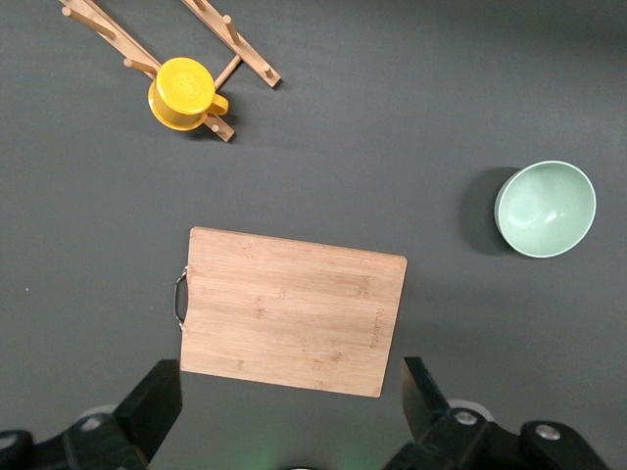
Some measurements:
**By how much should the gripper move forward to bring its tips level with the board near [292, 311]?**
Estimated 42.3 centimeters.

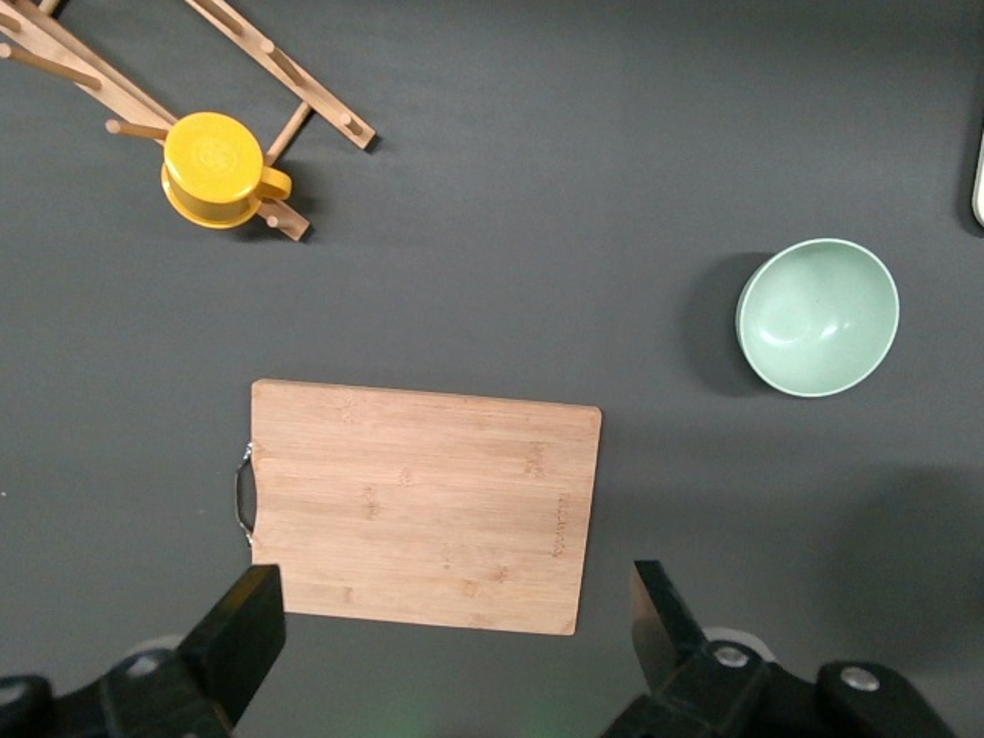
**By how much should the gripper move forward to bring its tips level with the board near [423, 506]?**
Estimated 41.0 centimeters.

